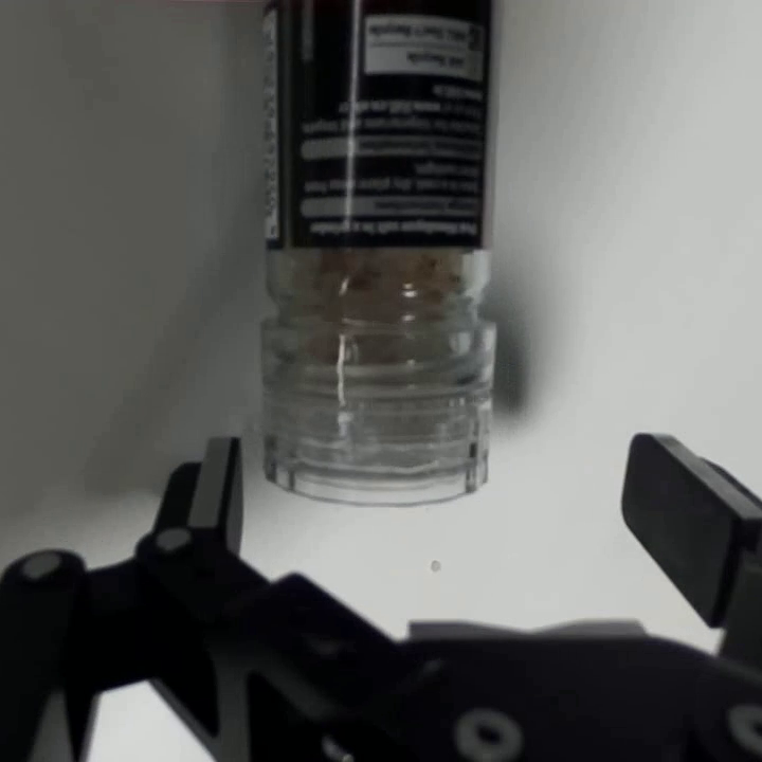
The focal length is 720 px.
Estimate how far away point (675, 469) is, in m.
0.142
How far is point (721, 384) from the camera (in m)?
0.211
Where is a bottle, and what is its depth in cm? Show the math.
Position in the image: (377, 334)
Edges: (268, 252), (487, 252)
Apparent size = 487 - 268 = 219 px
Physical size ≈ 3.8 cm
Depth = focal length · physical size / apparent size = 720 · 3.8 / 219 = 12.5 cm
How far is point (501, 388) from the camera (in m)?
0.181
